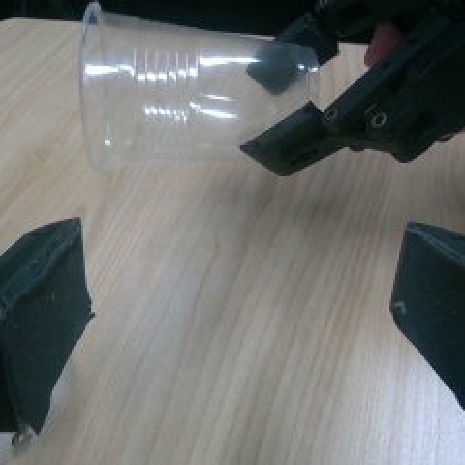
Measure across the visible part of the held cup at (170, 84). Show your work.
True size: about 9.5 cm
Opposite edges: (80, 84), (316, 84)
Size in the image = 316 - 80 = 236 px
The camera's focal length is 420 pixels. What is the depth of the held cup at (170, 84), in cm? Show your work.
Distance = focal length * true size / size in the image = 420 * 9.5 / 236 = 16.9 cm
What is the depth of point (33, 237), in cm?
9.1
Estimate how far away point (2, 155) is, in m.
0.32
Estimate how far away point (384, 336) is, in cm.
19.5
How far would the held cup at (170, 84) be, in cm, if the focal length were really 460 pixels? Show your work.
Distance = focal length * true size / size in the image = 460 * 9.5 / 236 = 18.5 cm
